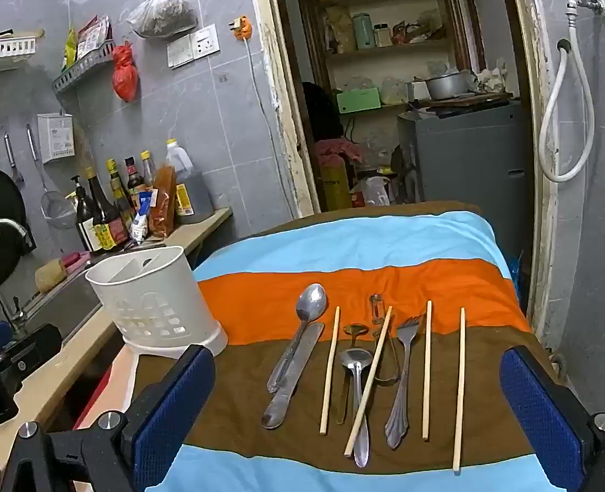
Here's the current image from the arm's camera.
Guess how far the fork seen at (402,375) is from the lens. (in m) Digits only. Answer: 0.319
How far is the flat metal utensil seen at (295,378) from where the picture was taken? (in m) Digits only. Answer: 0.361
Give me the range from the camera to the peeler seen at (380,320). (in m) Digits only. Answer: 0.417
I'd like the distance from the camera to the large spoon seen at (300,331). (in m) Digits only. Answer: 0.440
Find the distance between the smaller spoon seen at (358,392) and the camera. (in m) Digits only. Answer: 0.316
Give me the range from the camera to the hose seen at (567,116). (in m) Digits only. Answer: 0.930
